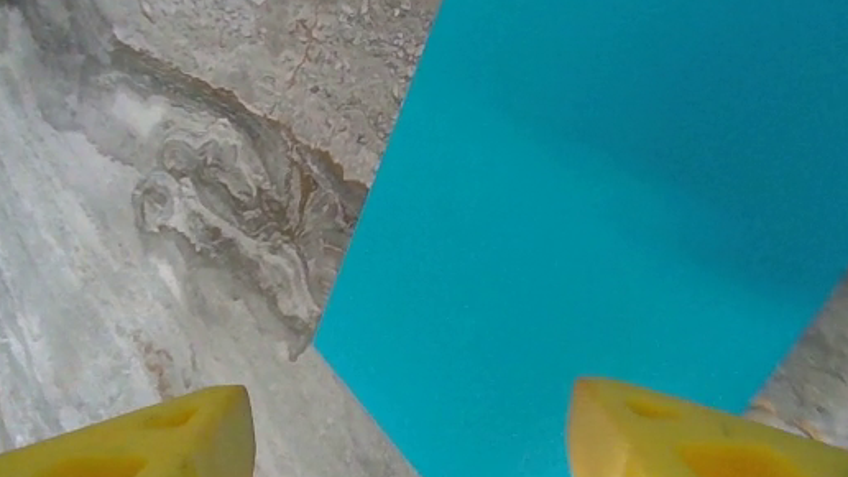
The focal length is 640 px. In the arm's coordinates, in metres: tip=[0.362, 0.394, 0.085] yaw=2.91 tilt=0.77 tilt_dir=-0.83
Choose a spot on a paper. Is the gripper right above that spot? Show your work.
Paper: pixel (649, 138)
Going straight down, the gripper lands at: (569, 327)
Offset right in the picture ~ 0.018 m
Offset up in the picture ~ 0.039 m
Picture right, in the arm's axes = (cos(yaw), sin(yaw)) = (cos(2.91), sin(2.91)) = (-0.973, 0.230)
Picture up, in the arm's axes = (-sin(yaw), cos(yaw)) = (-0.230, -0.973)
Move = offset right * picture right + offset up * picture up = 0.018 * (-0.973, 0.230) + 0.039 * (-0.230, -0.973) = (-0.026, -0.034) m
Target = tip + move = (0.362, 0.394) + (-0.026, -0.034) = (0.336, 0.360) m
Length of the move = sqrt((-0.026)**2 + (-0.034)**2) = 0.043 m
Lined up (within 0.02 m)? 0.043 >= 0.02, so no
